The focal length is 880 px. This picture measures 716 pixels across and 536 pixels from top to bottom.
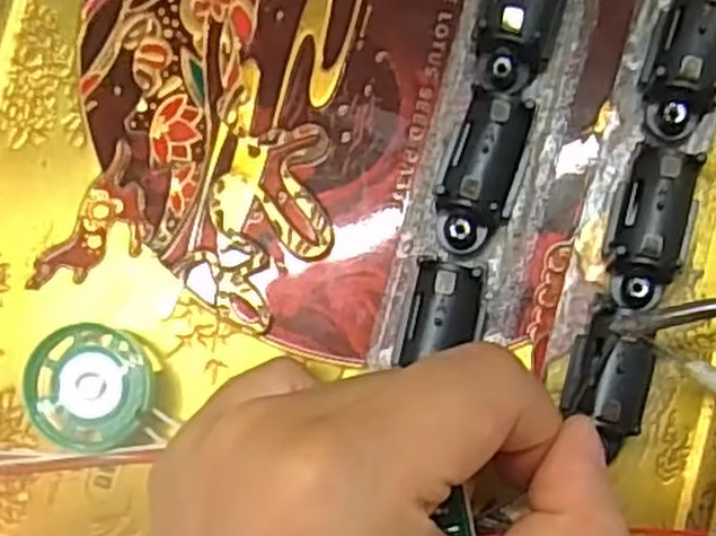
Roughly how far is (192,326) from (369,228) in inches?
1.81

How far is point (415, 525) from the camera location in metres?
0.138

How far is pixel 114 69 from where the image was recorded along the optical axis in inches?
8.64

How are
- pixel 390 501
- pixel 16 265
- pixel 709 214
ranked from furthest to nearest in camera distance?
pixel 16 265, pixel 709 214, pixel 390 501

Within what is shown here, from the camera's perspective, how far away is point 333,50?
211 millimetres

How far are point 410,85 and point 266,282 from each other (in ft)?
0.183

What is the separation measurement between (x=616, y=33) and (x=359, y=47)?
59 millimetres

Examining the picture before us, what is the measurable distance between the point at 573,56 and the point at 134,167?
103 mm

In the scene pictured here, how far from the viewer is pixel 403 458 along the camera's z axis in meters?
0.137

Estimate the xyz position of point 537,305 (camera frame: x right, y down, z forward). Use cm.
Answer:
(4.0, 0.8, 19.5)

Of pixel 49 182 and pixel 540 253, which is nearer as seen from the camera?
pixel 540 253

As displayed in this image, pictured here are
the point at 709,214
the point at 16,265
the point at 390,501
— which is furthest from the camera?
the point at 16,265

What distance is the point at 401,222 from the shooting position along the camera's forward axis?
0.666 feet

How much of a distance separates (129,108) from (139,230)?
0.094ft

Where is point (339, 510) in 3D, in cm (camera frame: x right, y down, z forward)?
(-0.3, 3.7, 13.3)

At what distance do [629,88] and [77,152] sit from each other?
0.127 m

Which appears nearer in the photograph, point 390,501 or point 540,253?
point 390,501

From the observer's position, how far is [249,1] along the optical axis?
0.709 ft

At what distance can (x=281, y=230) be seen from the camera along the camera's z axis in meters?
0.207

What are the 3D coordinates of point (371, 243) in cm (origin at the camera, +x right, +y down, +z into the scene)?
(0.4, -0.5, 20.3)

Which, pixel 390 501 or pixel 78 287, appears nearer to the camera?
pixel 390 501

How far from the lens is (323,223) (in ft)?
0.675

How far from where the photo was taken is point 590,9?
204 millimetres
